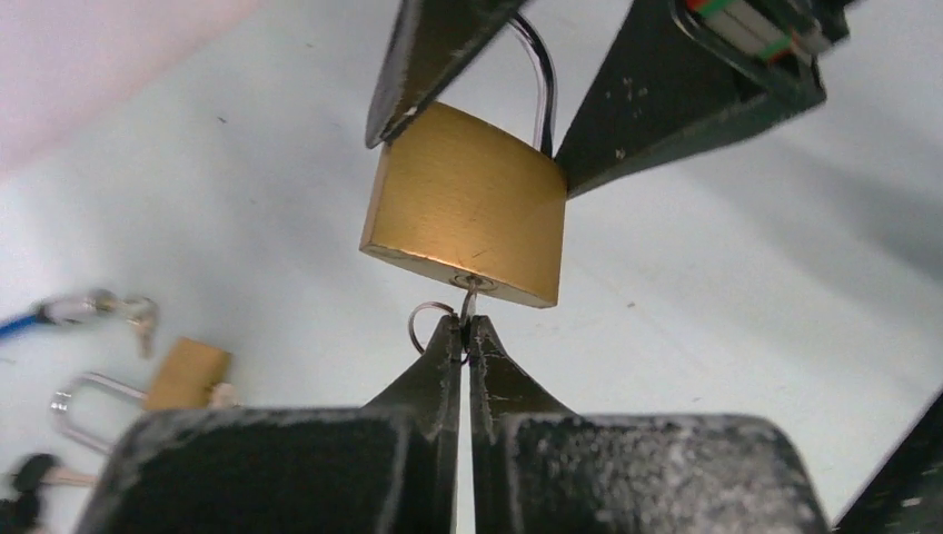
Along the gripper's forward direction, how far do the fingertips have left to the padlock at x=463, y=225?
Measured along the approach axis, the fingertips are short of the padlock at x=463, y=225 by 1.7 cm.
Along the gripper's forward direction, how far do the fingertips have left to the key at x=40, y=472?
Measured along the approach axis, the fingertips are short of the key at x=40, y=472 by 2.6 cm.
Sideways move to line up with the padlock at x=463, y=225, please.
Centering the tool tip on the padlock at x=463, y=225 calls for a sideways translation of 0.2 cm to the left.
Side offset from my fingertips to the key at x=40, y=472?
Compared with the fingertips, the key at x=40, y=472 sits off to the side by 30.9 cm to the left.
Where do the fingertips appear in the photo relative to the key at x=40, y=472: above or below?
The fingertips appear above the key at x=40, y=472 in the photo.
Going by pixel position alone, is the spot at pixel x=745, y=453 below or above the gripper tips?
In the frame, the spot at pixel x=745, y=453 is below the gripper tips.
